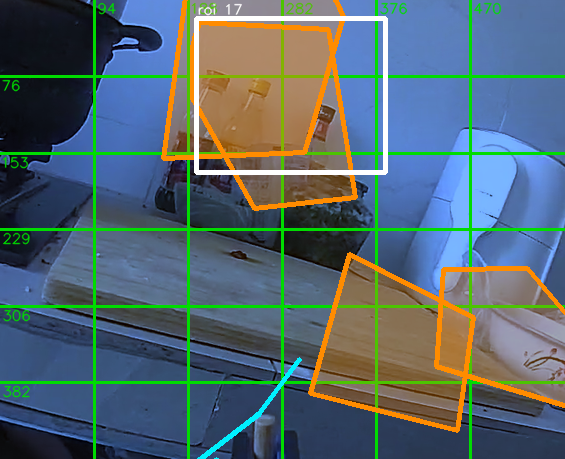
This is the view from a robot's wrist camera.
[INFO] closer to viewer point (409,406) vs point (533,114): point (409,406)
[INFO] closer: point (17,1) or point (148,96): point (17,1)
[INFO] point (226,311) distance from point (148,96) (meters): 0.578
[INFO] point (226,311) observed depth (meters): 0.348
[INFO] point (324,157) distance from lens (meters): 0.874
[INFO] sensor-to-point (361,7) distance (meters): 0.877
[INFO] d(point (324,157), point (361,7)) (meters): 0.300
